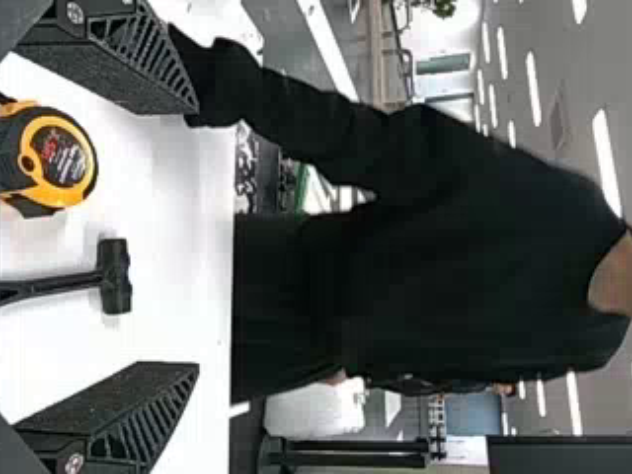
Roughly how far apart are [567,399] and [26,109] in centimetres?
725.6

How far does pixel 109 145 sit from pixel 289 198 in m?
2.671

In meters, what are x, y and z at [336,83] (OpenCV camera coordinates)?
(0.235, -1.687, 4.709)

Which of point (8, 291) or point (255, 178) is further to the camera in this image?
point (255, 178)

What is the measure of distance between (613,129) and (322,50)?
2.917 metres

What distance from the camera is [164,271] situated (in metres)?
0.507

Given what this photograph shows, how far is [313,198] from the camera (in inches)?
115.73

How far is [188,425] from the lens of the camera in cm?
52.7

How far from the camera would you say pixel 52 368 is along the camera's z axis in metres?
0.361

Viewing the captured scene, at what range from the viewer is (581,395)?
17.530 feet

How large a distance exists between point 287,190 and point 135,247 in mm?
2611

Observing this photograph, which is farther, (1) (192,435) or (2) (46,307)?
(1) (192,435)

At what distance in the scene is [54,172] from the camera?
1.087 ft

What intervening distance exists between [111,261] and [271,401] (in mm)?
2188

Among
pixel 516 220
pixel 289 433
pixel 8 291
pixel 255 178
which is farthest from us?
pixel 255 178

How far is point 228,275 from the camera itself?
640 millimetres

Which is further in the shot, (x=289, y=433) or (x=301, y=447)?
(x=301, y=447)

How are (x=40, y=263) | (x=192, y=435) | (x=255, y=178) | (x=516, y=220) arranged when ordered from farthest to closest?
(x=255, y=178) > (x=516, y=220) > (x=192, y=435) > (x=40, y=263)

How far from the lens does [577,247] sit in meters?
0.588

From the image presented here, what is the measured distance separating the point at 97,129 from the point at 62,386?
23.1 centimetres

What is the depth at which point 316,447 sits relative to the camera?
263.7 cm

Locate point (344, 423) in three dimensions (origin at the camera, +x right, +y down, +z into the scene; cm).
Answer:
(15.5, 99.2, 227.3)

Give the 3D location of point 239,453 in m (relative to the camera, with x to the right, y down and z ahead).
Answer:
(-0.373, 1.077, 2.172)
